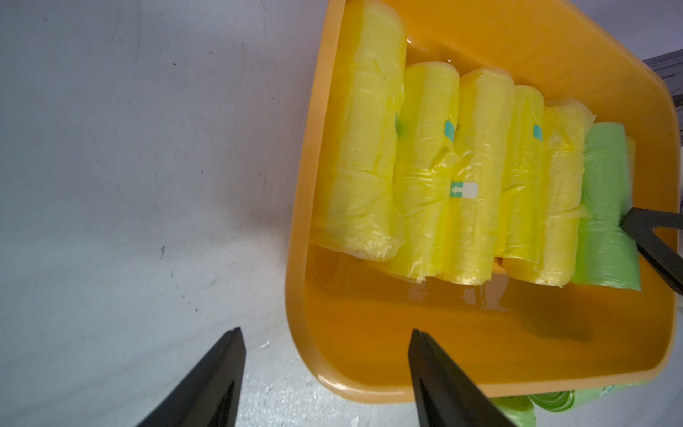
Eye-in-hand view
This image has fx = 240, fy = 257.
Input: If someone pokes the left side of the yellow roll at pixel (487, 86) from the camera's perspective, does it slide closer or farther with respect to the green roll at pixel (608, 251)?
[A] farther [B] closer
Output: B
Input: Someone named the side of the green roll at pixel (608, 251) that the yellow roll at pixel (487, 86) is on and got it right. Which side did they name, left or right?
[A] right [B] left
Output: B
